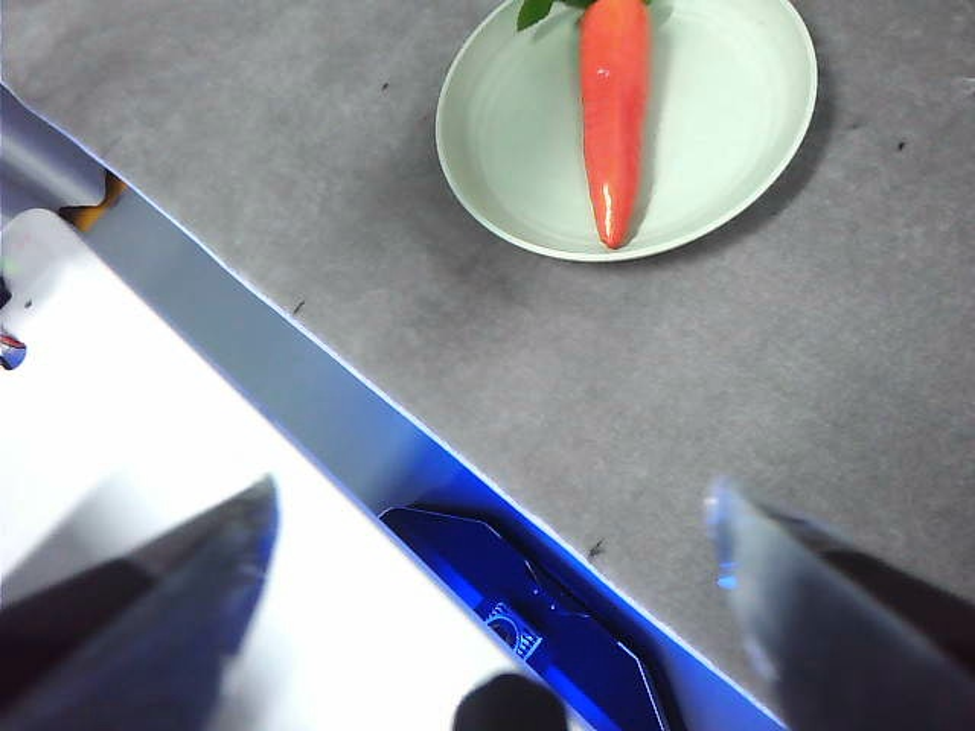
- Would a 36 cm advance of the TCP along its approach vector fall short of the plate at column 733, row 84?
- No.
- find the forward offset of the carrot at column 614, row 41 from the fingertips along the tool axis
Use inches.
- 10.9 in.
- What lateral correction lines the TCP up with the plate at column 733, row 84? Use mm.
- 126 mm to the right.
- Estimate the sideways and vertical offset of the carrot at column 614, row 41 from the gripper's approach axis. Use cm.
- 6.0 cm to the right / 9.8 cm up.
